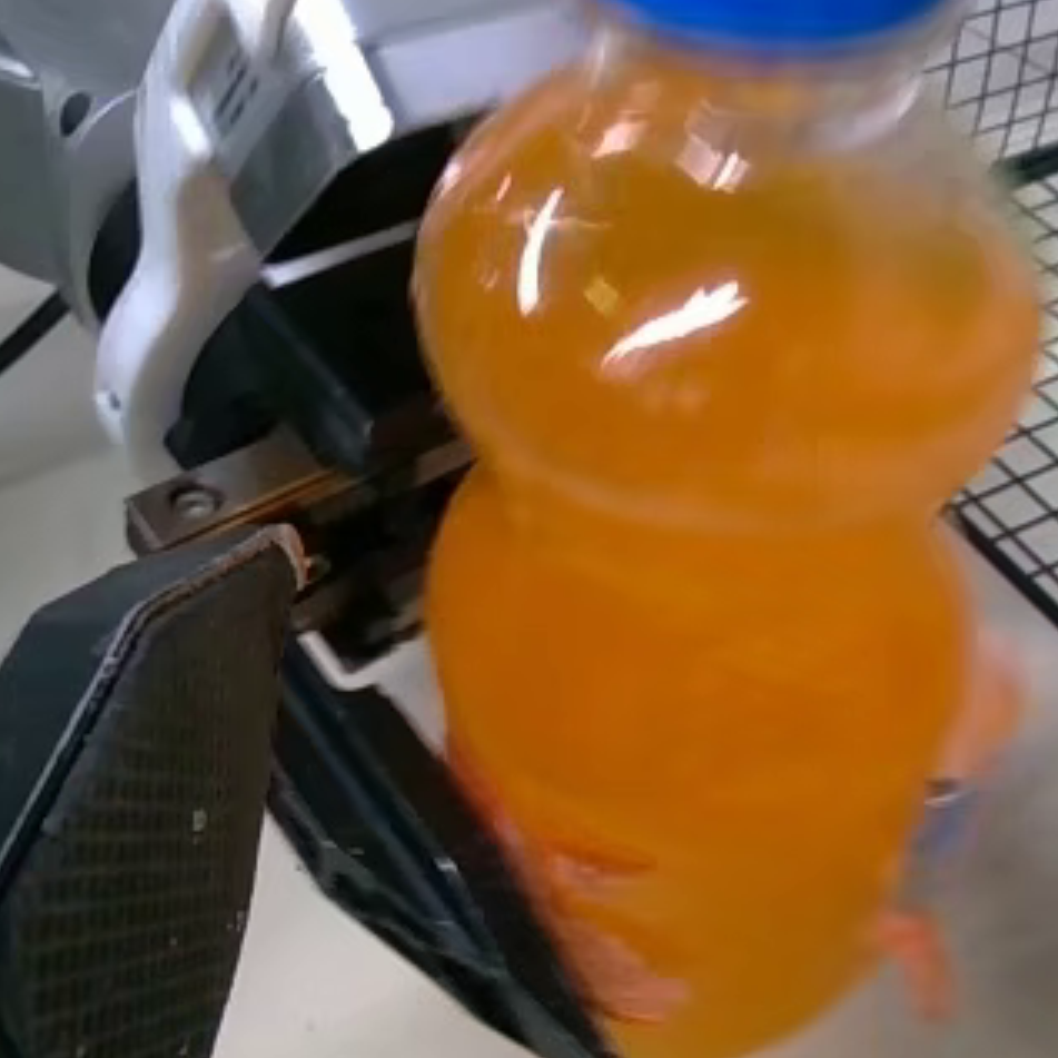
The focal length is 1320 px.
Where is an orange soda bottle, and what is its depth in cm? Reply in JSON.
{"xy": [729, 282], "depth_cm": 8.7}
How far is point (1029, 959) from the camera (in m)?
0.210
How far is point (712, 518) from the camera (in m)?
0.094
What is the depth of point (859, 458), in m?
0.096
